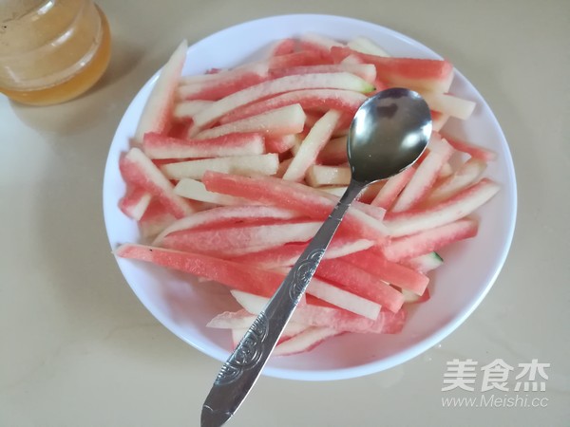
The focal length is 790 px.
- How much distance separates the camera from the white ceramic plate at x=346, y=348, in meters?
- roughly 0.407 meters
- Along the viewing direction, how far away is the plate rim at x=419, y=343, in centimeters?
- roughly 38.7 centimeters
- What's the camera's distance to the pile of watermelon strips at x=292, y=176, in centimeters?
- roughly 42.2 centimeters
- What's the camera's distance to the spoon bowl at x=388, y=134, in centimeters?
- roughly 42.6 centimeters
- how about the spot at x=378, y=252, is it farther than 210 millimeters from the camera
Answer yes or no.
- yes
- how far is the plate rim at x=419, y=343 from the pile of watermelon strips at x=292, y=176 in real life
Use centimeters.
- roughly 11.0 centimeters
